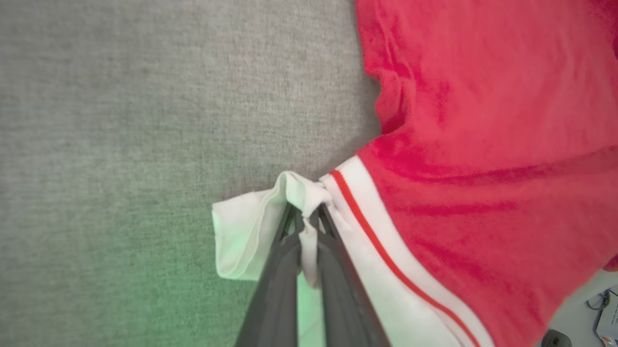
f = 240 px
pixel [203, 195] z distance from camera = 10 cm.
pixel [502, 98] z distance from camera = 17 cm.
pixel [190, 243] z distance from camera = 10 cm.
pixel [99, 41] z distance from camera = 9 cm.
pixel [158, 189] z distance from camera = 9 cm.
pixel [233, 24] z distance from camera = 10 cm.
